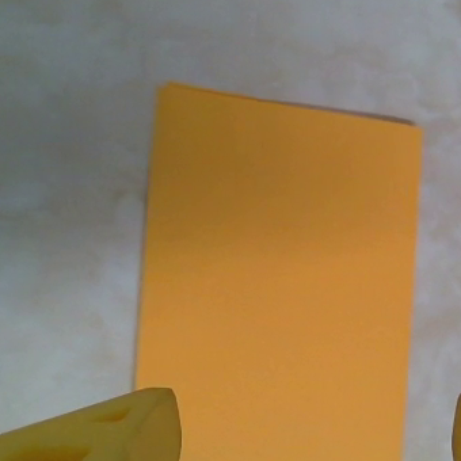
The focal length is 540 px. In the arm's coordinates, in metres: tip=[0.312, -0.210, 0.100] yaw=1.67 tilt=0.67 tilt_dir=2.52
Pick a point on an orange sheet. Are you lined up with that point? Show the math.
Orange sheet: at (284, 208)
Spot straight below the gripper: (191, 336)
Gap right in the image ≈ 0.031 m
Gap up in the image ≈ 0.042 m
Image right, in the arm's axes = (cos(yaw), sin(yaw)) = (cos(1.67), sin(1.67)) = (-0.099, 0.995)
Image up, in the arm's axes = (-sin(yaw), cos(yaw)) = (-0.995, -0.099)
Move = gap right · image right + gap up · image up = 0.031 · (-0.099, 0.995) + 0.042 · (-0.995, -0.099) = (-0.045, 0.027) m
New position = tip + move = (0.312, -0.210) + (-0.045, 0.027) = (0.267, -0.183) m
Distance to move = √((-0.045)² + 0.027²) = 0.052 m
Lined up (within 0.02 m)? 0.052 ≥ 0.02, so no
